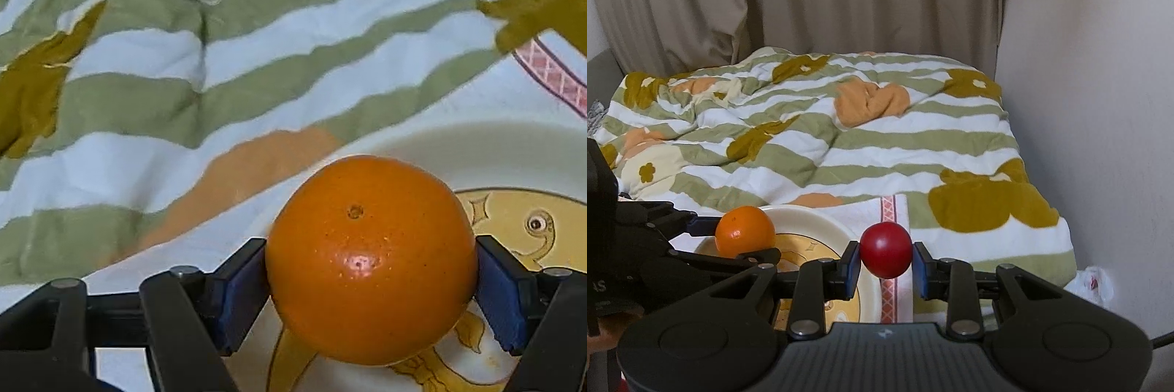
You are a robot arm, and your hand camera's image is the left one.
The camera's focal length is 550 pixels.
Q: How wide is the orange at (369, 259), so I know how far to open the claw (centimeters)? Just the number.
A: 5.2
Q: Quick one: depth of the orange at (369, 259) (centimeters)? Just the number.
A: 12.1
